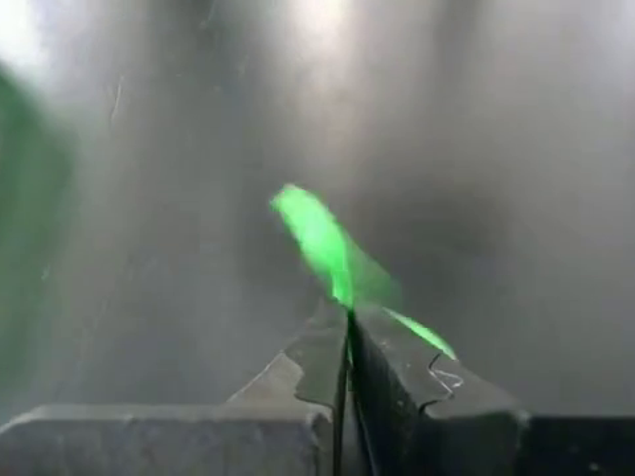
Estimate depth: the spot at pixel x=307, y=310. 0.101 metres.
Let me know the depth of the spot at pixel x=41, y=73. 0.140 metres.
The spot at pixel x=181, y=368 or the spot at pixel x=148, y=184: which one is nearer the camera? The spot at pixel x=181, y=368.
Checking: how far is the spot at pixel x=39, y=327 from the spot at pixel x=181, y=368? 0.037 metres.
